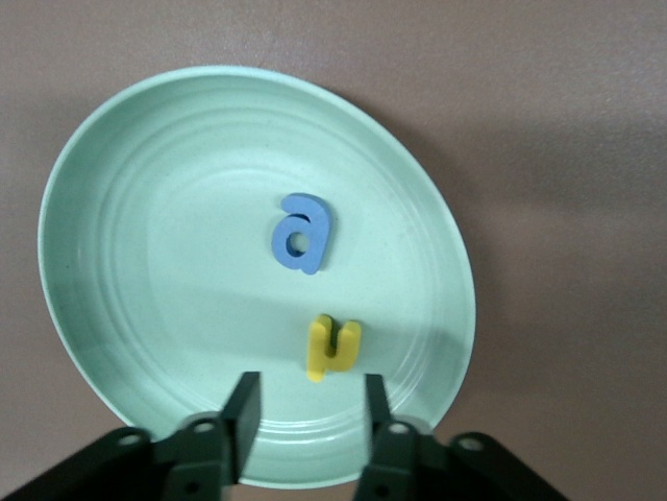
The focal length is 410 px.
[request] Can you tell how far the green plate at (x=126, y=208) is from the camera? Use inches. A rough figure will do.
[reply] That's 8 inches.
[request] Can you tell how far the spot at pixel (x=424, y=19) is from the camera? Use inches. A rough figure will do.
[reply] That's 6 inches.
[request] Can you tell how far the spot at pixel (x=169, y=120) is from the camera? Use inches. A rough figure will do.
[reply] That's 7 inches.
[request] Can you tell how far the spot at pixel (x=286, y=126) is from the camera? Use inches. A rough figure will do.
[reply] That's 7 inches.
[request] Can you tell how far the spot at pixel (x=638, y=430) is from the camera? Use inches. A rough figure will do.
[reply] That's 8 inches.
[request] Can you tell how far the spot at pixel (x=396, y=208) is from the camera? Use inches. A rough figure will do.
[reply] That's 7 inches.
